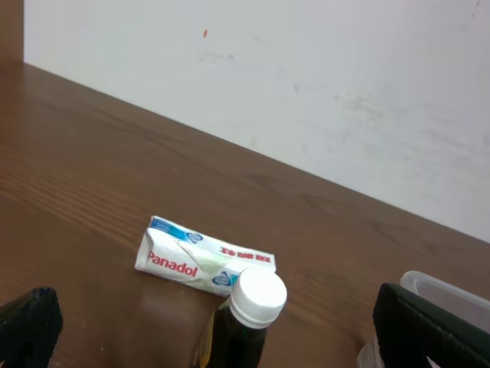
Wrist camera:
**How far ahead, along the approach direction, is the white cap from the gripper fingers? Report lengths in inches.**
2.6 inches.

**Relative to where the hand is now, is the white cap left or right?**
Right.

